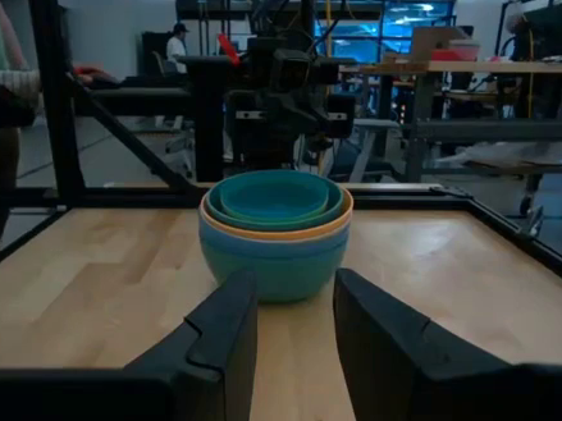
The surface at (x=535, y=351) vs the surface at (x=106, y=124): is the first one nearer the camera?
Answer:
Yes.
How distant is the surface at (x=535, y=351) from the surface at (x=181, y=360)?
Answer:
Measured point to point, the surface at (x=181, y=360) and the surface at (x=535, y=351) are 42.9 cm apart.
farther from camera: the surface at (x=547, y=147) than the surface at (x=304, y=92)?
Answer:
Yes.
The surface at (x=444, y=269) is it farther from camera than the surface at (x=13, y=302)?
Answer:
Yes.
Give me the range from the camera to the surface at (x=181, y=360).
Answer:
From where the picture was taken, the surface at (x=181, y=360) is about 5.9 cm away.
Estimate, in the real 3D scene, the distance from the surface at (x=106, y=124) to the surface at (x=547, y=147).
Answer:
The vector from the surface at (x=106, y=124) to the surface at (x=547, y=147) has a length of 307.5 cm.
